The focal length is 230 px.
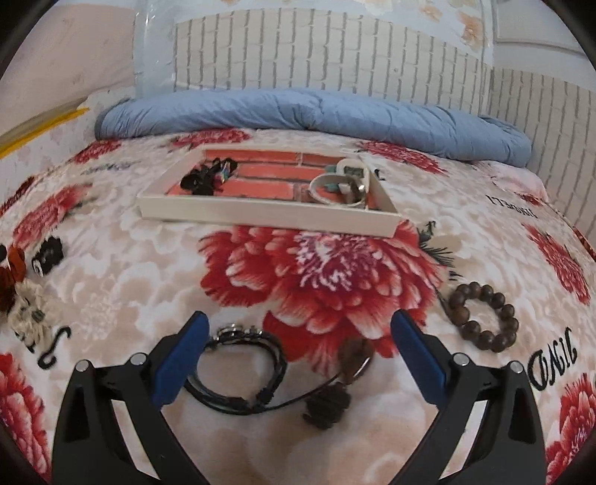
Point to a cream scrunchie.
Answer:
(28, 302)

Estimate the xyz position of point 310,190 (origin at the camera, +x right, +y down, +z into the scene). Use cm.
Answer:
(1.5, -7.3, 30.0)

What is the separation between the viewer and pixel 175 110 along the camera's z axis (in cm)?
65.9

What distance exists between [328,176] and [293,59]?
1.002 metres

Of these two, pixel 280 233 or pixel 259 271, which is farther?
pixel 280 233

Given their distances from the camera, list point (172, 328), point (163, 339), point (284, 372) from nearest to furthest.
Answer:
point (163, 339) < point (284, 372) < point (172, 328)

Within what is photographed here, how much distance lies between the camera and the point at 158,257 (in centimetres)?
21.1

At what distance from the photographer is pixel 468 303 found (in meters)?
0.196

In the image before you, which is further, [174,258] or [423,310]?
[174,258]

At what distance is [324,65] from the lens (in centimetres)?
88.5

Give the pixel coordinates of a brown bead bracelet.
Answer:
[484,321]

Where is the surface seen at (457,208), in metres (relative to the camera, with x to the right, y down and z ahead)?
(0.301, -0.068, 0.354)

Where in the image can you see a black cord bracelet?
(238, 373)

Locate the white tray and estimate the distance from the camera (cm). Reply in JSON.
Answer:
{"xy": [261, 216], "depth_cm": 25.6}

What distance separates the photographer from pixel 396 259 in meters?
0.241

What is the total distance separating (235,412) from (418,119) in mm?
937

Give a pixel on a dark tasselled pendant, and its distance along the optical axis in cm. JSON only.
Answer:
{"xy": [328, 405], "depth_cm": 11.5}

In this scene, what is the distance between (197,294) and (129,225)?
16.1 centimetres

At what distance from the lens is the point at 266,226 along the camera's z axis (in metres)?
0.264

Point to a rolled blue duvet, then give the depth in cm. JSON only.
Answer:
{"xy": [317, 112], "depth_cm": 67.8}

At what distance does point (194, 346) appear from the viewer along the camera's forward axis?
9.0 centimetres

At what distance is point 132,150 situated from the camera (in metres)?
0.556

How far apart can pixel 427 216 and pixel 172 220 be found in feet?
1.238
